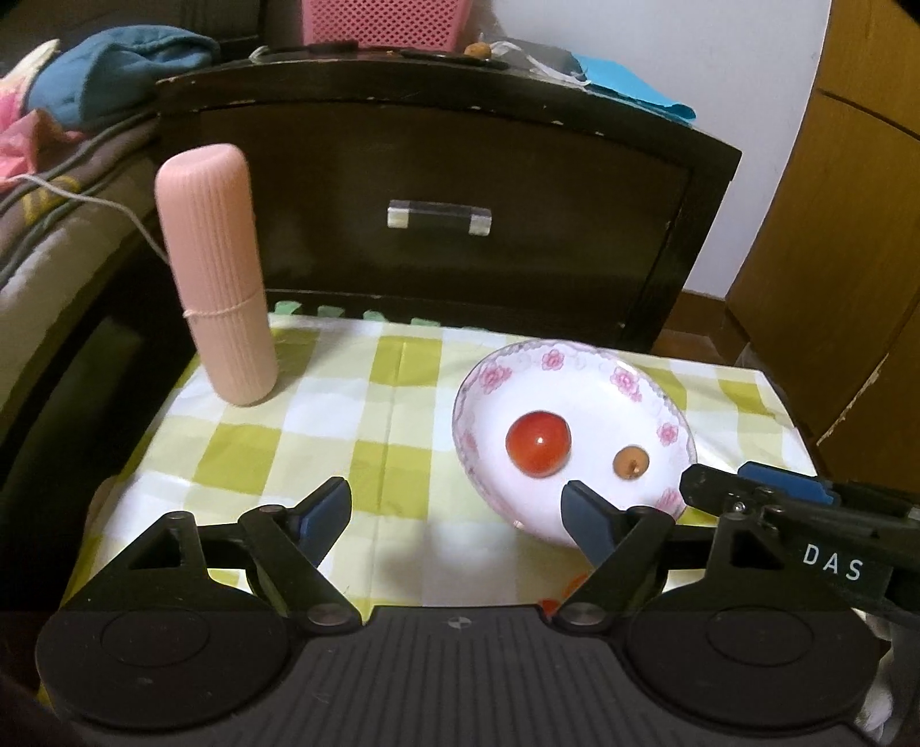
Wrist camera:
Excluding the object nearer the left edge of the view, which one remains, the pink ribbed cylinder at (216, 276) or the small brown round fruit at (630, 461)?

the small brown round fruit

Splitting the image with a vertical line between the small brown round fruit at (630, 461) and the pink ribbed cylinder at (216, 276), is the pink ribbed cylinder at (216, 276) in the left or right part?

left

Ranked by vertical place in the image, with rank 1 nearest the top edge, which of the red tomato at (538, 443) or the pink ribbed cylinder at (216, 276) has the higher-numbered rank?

the red tomato

